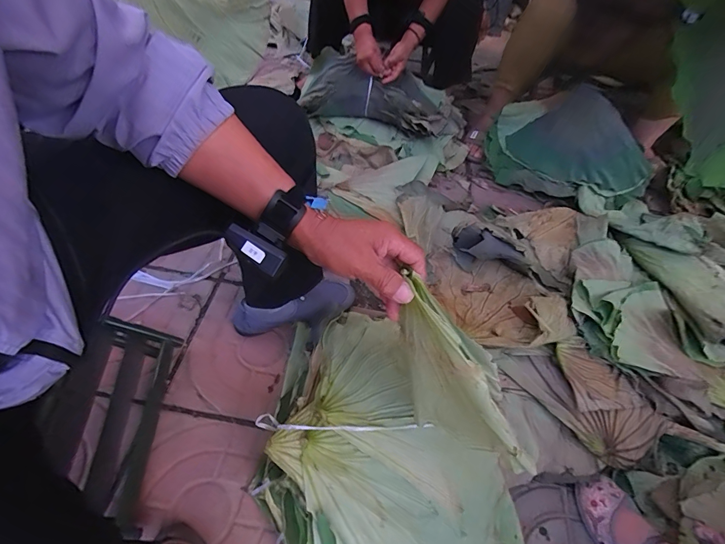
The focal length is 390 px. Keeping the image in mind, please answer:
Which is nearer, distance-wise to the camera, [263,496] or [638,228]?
[263,496]

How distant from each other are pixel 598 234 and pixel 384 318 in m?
0.658

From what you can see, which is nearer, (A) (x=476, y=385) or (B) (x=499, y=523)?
(A) (x=476, y=385)

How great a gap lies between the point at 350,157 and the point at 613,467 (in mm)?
1059

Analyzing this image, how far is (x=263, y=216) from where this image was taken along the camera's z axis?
0.410 meters

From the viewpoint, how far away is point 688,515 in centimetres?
64.7

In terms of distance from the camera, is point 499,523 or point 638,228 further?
point 638,228

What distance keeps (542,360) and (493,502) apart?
10.97 inches

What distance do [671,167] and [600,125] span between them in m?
0.314

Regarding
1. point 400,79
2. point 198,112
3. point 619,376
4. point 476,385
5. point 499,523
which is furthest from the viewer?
point 400,79

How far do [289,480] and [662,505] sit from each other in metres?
0.655

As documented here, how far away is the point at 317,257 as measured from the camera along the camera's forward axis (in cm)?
41.1

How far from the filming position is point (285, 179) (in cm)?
41.3

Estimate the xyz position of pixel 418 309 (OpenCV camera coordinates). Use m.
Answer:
(0.061, 0.040, 0.425)

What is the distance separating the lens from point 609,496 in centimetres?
68.7

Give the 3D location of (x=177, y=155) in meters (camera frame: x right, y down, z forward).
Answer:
(-0.181, -0.114, 0.382)

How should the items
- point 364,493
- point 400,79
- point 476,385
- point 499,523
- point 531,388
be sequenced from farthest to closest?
point 400,79 → point 531,388 → point 499,523 → point 364,493 → point 476,385

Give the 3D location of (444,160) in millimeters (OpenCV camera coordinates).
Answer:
(281, -383, 1341)

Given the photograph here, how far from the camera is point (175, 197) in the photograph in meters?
0.476

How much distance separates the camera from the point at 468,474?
0.635m

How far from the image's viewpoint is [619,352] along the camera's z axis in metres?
0.824

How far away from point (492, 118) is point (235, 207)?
1.224 metres

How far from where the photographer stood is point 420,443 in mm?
623
